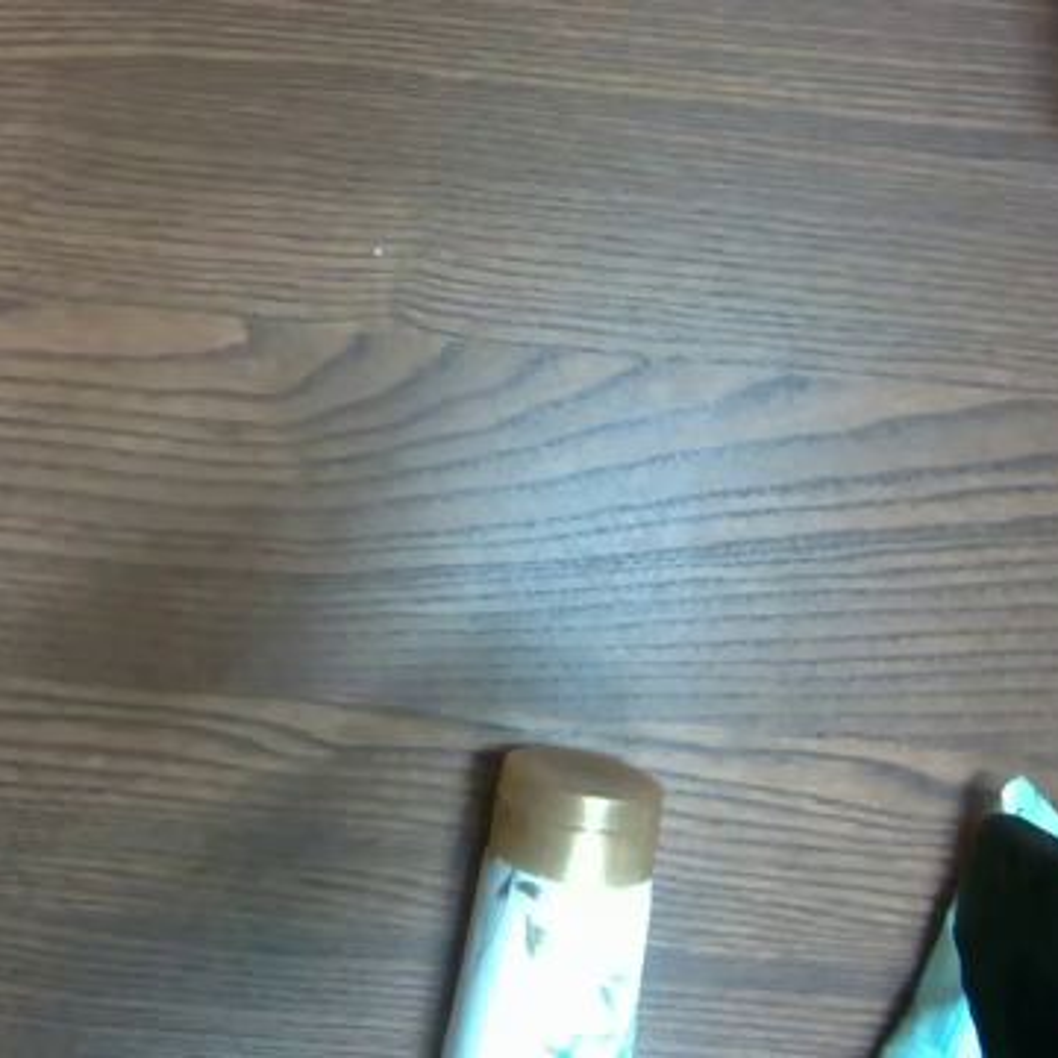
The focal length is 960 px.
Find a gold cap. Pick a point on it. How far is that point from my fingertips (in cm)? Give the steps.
Where the fingertips would meet: at (435, 870), depth ≈ 9.5 cm
Gold cap: at (574, 806), depth ≈ 26.0 cm
Forward = object depth - fingertip depth = 26.0 - 9.5 = 16.5 cm
Right of the fingertips ≈ 3.6 cm
Down from the fingertips ≈ 4.1 cm
Distance = sqrt(forward^2 + right^2 + down^2) = sqrt(16.5^2 + 3.6^2 + 4.1^2) = 17.4 cm
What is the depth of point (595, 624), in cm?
30.9
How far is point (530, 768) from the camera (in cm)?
27.5
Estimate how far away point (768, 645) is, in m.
0.311
